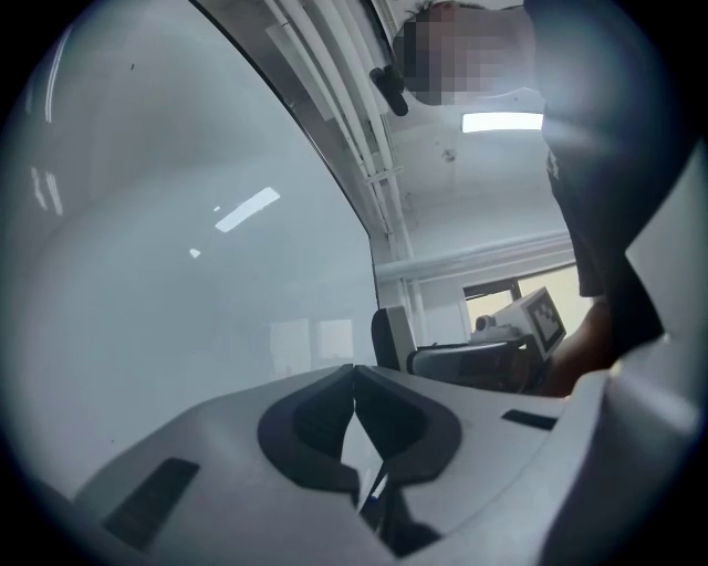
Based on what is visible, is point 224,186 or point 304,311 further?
point 304,311

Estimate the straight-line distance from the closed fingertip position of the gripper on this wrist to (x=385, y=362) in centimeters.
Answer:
4.5

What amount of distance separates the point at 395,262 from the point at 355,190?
120.7 cm

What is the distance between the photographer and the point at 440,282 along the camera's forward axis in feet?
7.56

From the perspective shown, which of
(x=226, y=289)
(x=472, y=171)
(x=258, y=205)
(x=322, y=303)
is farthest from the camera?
(x=472, y=171)

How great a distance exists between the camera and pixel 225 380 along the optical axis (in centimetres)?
10.7

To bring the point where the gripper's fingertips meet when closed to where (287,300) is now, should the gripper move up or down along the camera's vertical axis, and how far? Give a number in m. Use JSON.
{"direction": "up", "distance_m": 0.031}

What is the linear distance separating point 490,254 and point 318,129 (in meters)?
2.34

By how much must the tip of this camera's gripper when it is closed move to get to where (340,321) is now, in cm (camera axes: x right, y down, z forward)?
(-3.7, 2.4, 21.9)

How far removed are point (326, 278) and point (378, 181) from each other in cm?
175.8

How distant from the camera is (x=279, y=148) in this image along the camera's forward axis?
0.734 feet

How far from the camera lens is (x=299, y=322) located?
0.21 meters

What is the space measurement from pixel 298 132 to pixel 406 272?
1910 millimetres

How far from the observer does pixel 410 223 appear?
2.58 meters

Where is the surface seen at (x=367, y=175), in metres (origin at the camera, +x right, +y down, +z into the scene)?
(0.137, -1.105, 1.532)

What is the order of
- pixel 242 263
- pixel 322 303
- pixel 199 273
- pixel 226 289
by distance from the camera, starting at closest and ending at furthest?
pixel 199 273 → pixel 226 289 → pixel 242 263 → pixel 322 303

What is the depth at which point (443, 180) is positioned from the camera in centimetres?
225.4

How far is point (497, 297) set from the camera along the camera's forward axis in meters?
2.16

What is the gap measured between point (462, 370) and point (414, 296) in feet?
7.28

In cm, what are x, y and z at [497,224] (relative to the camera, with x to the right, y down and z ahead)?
(224.2, -91.2, 207.2)

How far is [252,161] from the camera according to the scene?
0.555 feet

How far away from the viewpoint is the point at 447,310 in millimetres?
2177

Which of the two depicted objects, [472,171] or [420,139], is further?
[472,171]

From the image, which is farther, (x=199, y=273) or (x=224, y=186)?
(x=224, y=186)

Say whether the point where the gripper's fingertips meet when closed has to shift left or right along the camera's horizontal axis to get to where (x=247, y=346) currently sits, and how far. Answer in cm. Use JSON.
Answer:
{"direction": "left", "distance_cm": 10.9}

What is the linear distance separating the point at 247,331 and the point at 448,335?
2495 mm

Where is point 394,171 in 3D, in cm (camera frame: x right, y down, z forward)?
(40.4, -112.7, 148.5)
